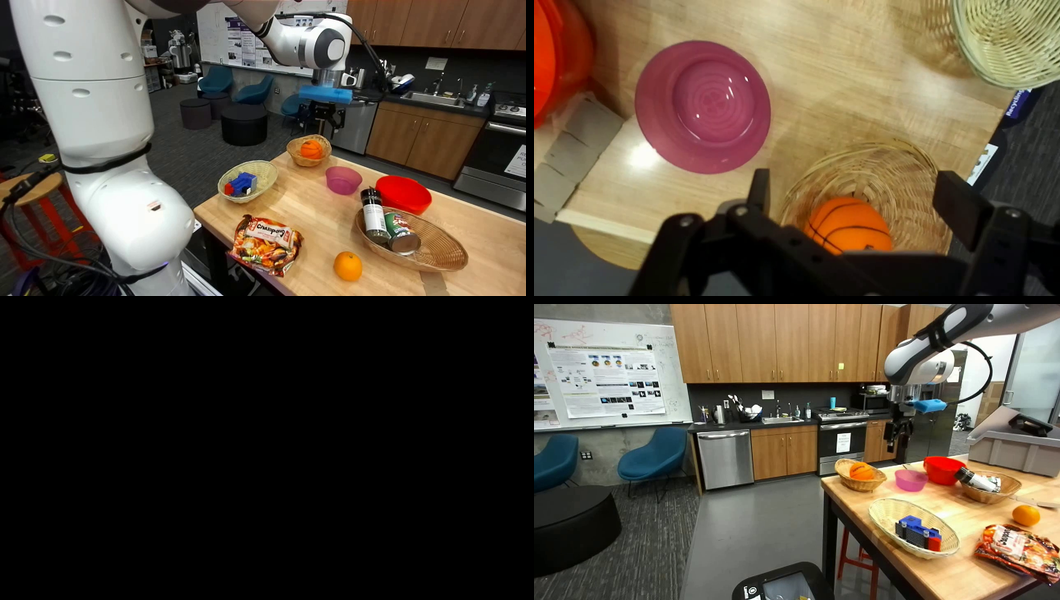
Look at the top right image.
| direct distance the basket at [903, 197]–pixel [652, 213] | 29 cm. |
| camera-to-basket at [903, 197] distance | 33 cm. |
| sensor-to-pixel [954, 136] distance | 33 cm. |
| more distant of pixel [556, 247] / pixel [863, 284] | Pixel [556, 247]. |
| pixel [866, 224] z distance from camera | 29 cm. |
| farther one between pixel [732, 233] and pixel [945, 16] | Pixel [945, 16]. |
